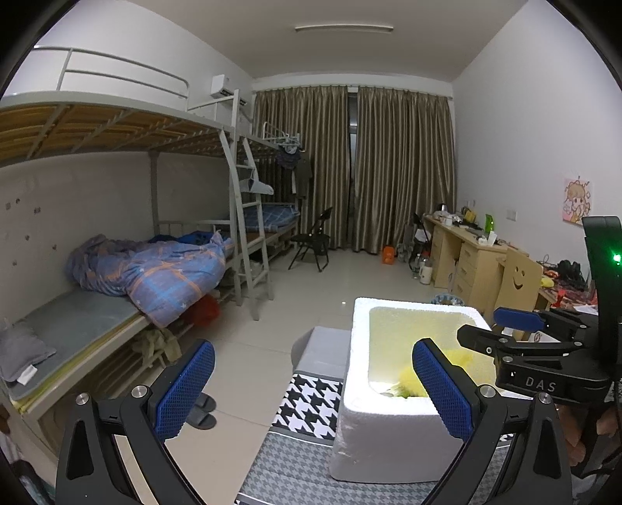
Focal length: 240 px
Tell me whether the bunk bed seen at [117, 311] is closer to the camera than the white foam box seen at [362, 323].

No

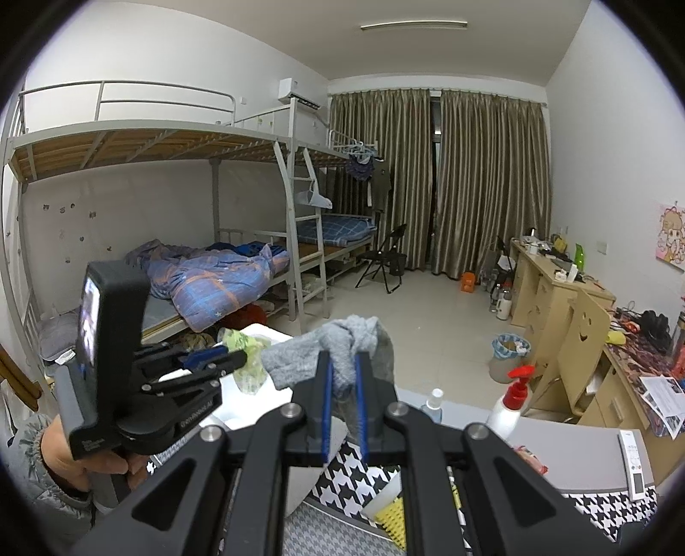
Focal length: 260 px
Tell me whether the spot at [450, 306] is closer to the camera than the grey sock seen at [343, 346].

No

